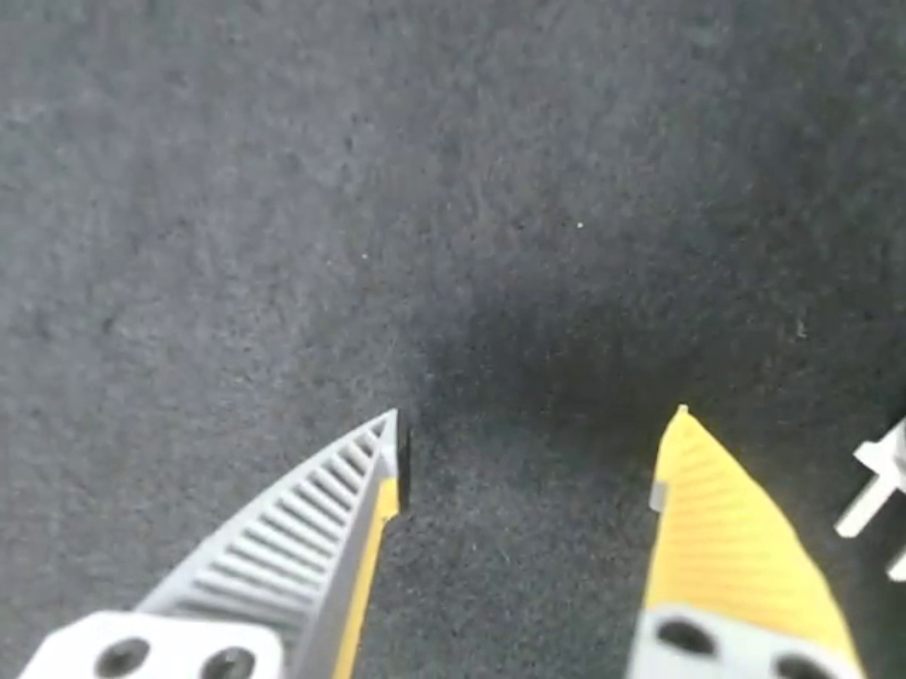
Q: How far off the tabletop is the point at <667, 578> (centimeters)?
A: 5.1
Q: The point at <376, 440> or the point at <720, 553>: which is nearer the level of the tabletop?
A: point at <376, 440>
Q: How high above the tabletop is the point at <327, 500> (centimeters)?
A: 3.3
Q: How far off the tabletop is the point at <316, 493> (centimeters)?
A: 3.2
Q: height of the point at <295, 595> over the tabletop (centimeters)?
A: 5.2
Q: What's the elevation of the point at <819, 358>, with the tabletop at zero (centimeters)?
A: 0.0
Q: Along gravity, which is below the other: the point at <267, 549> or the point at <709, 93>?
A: point at <709, 93>
